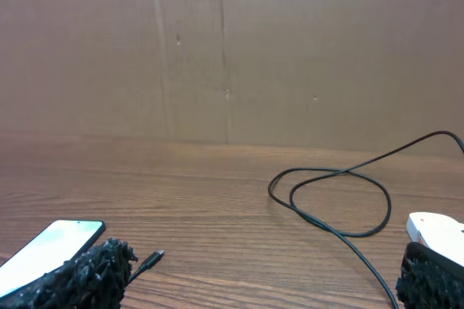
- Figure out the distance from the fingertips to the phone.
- Straight-line range from the fingertips to the phone: 38 cm.
